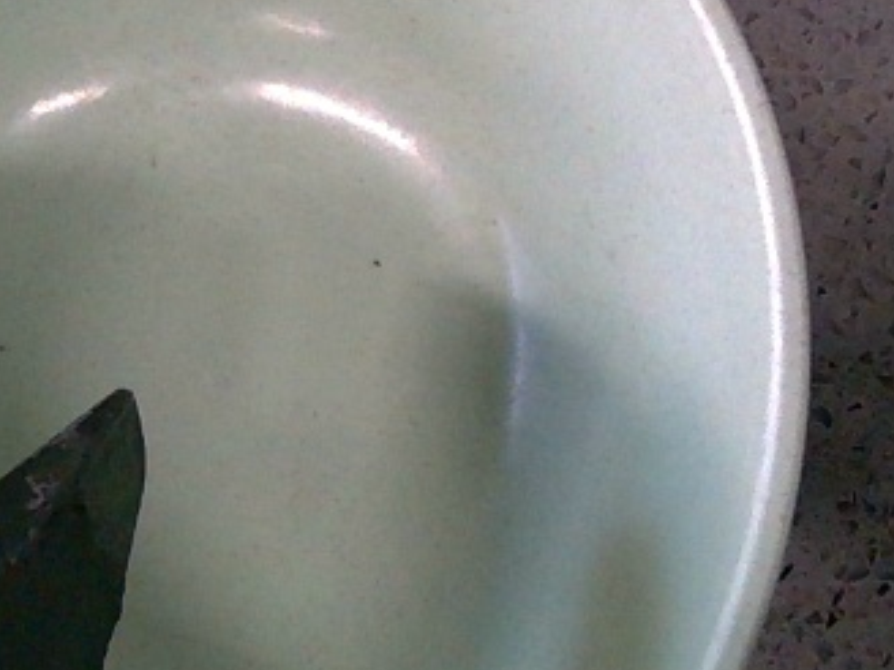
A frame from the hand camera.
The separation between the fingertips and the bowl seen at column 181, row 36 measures 78 mm.
